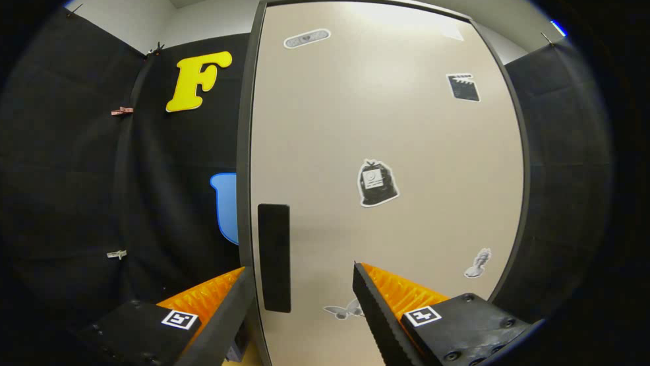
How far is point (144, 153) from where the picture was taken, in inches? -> 22.5
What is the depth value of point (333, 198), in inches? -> 7.1
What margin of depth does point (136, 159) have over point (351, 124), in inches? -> 14.8
